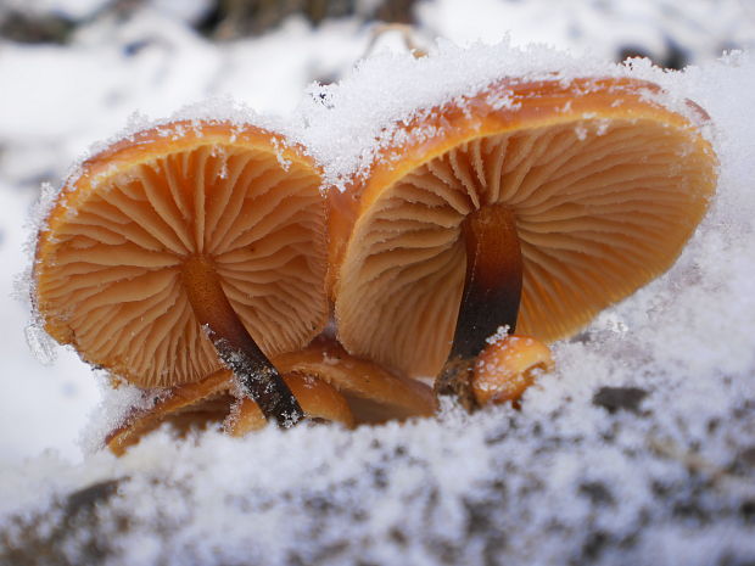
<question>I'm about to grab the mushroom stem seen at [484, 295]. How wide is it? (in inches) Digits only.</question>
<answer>0.2</answer>
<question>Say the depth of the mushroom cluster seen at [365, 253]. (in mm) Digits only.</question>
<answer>94</answer>
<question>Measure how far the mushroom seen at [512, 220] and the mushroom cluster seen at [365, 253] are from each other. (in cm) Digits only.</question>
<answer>1.6</answer>
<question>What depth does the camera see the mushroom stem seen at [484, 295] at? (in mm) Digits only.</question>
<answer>97</answer>
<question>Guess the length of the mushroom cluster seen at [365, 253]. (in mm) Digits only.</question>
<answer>72</answer>
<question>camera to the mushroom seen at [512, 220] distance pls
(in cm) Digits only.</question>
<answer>9.8</answer>
